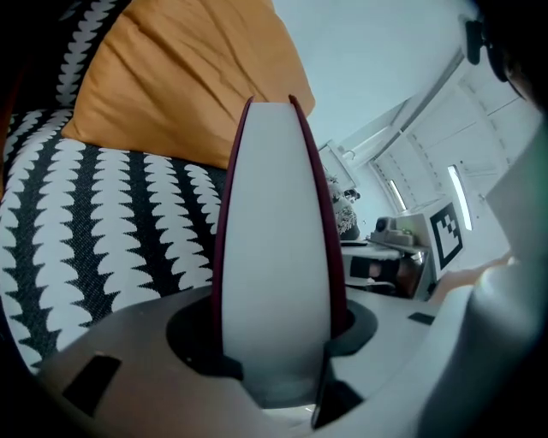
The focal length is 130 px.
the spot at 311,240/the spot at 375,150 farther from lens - the spot at 375,150
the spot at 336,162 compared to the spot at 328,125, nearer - the spot at 328,125
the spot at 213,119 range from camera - 6.4 inches
